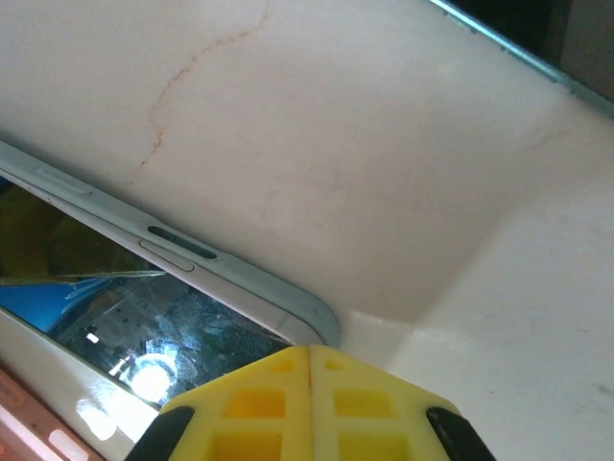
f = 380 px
How far does the camera sit from point (42, 433)? [inches] Return JSON.
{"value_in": 7}
How far back from the lens is point (445, 342)? [inches] Return JSON.
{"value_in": 4}
Depth to point (373, 176), please. [inches] Return JSON.
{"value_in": 3}
ok so point (538, 133) and point (15, 401), which one is further away from the camera in this shot
Return JSON.
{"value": "point (15, 401)"}
How far is point (548, 89) from me, looking through this camera? [inches] Return JSON.
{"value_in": 3}
In this picture, how far from the camera is point (162, 170)? [inches] Return JSON.
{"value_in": 4}
need distance point (538, 133) to point (445, 342)
[inches] Return JSON.
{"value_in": 2}
